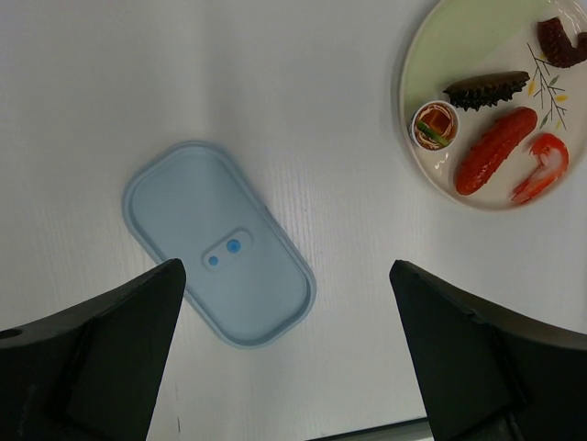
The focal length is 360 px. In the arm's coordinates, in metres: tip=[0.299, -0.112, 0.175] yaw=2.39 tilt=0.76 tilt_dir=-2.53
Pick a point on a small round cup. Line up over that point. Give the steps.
Small round cup: pixel (445, 105)
Where the gripper would land: (255, 221)
Offset right in the picture ≈ 0.155 m
Offset up in the picture ≈ 0.099 m
Picture right, in the arm's axes = (cos(yaw), sin(yaw)) = (cos(2.39), sin(2.39)) = (-0.731, 0.683)
Picture up, in the arm's axes = (-sin(yaw), cos(yaw)) = (-0.683, -0.731)
Move = offset right × picture right + offset up × picture up = 0.155 × (-0.731, 0.683) + 0.099 × (-0.683, -0.731) = (-0.181, 0.033) m
Goal = tip + move = (0.299, -0.112) + (-0.181, 0.033) = (0.118, -0.079) m
Length of the move = √((-0.181)² + 0.033²) = 0.184 m
Lined up before moving (within 0.02 m)? 0.184 ≥ 0.02, so no
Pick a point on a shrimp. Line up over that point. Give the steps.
Shrimp: pixel (551, 151)
Where the gripper would land: (255, 221)
Offset right in the picture ≈ 0.280 m
Offset up in the picture ≈ 0.068 m
Picture right, in the arm's axes = (cos(yaw), sin(yaw)) = (cos(2.39), sin(2.39)) = (-0.731, 0.683)
Picture up, in the arm's axes = (-sin(yaw), cos(yaw)) = (-0.683, -0.731)
Move = offset right × picture right + offset up × picture up = 0.280 × (-0.731, 0.683) + 0.068 × (-0.683, -0.731) = (-0.251, 0.142) m
Goal = tip + move = (0.299, -0.112) + (-0.251, 0.142) = (0.048, 0.030) m
Length of the move = √((-0.251)² + 0.142²) = 0.288 m
Lined up before moving (within 0.02 m)? 0.288 ≥ 0.02, so no
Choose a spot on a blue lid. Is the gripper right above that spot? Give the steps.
Blue lid: pixel (193, 210)
Where the gripper would land: (255, 221)
Offset right in the picture ≈ -0.051 m
Offset up in the picture ≈ 0.010 m
Picture right, in the arm's axes = (cos(yaw), sin(yaw)) = (cos(2.39), sin(2.39)) = (-0.731, 0.683)
Picture up, in the arm's axes = (-sin(yaw), cos(yaw)) = (-0.683, -0.731)
Move = offset right × picture right + offset up × picture up = -0.051 × (-0.731, 0.683) + 0.010 × (-0.683, -0.731) = (0.030, -0.042) m
Goal = tip + move = (0.299, -0.112) + (0.030, -0.042) = (0.329, -0.154) m
Length of the move = √(0.030² + (-0.042)²) = 0.052 m
Lined up (within 0.02 m)? 0.052 ≥ 0.02, so no
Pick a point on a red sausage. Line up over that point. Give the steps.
Red sausage: pixel (510, 129)
Where the gripper would land: (255, 221)
Offset right in the picture ≈ 0.216 m
Offset up in the picture ≈ 0.083 m
Picture right, in the arm's axes = (cos(yaw), sin(yaw)) = (cos(2.39), sin(2.39)) = (-0.731, 0.683)
Picture up, in the arm's axes = (-sin(yaw), cos(yaw)) = (-0.683, -0.731)
Move = offset right × picture right + offset up × picture up = 0.216 × (-0.731, 0.683) + 0.083 × (-0.683, -0.731) = (-0.215, 0.087) m
Goal = tip + move = (0.299, -0.112) + (-0.215, 0.087) = (0.084, -0.025) m
Length of the move = √((-0.215)² + 0.087²) = 0.232 m
Lined up before moving (within 0.02 m)? 0.232 ≥ 0.02, so no
